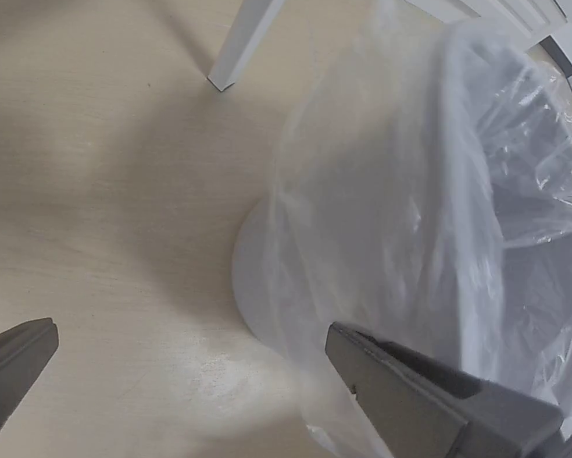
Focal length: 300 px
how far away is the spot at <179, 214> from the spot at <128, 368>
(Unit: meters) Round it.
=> They're about 0.15m apart.
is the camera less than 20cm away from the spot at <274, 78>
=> no
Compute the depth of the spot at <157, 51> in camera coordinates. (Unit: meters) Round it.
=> Maybe 0.29m.
